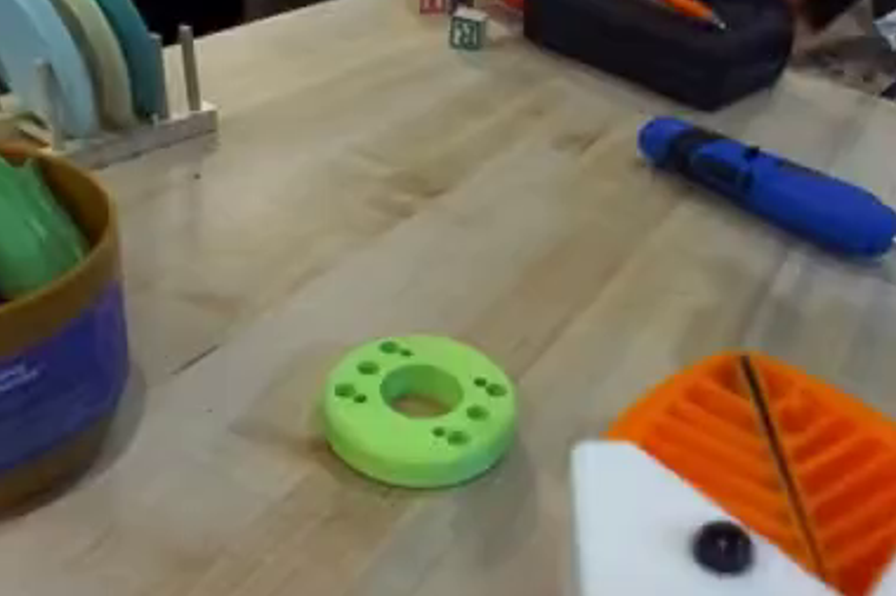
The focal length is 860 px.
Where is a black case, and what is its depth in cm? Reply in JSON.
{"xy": [701, 64], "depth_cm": 77.4}
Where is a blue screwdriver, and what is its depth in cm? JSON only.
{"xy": [833, 213], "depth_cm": 58.7}
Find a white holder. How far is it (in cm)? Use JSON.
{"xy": [114, 147], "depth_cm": 55.8}
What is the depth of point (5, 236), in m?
0.334
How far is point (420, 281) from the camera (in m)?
0.504
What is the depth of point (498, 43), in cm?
87.4
